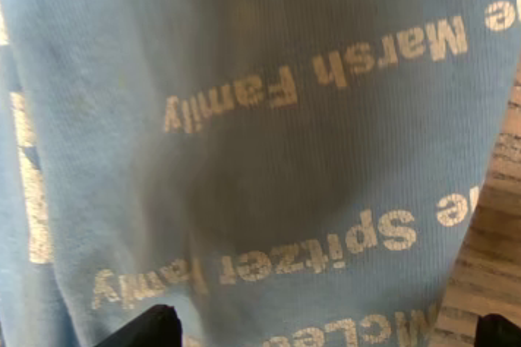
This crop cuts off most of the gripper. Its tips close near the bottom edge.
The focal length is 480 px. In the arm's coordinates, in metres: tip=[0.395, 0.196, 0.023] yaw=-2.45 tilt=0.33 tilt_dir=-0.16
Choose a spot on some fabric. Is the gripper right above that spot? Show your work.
Fabric: pixel (188, 81)
Spot straight below the gripper: (333, 314)
Offset right in the image ≈ -0.032 m
Offset up in the image ≈ 0.050 m
Image right, in the arm's axes = (cos(yaw), sin(yaw)) = (cos(-2.45), sin(-2.45)) = (-0.770, -0.638)
Image up, in the arm's axes = (-sin(yaw), cos(yaw)) = (0.638, -0.770)
Move = offset right × image right + offset up × image up = -0.032 × (-0.770, -0.638) + 0.050 × (0.638, -0.770) = (0.057, -0.018) m
Target = tip + move = (0.395, 0.196) + (0.057, -0.018) = (0.452, 0.178) m
Length of the move = √(0.057² + (-0.018)²) = 0.060 m
Lined up (within 0.02 m)? 0.060 ≥ 0.02, so no
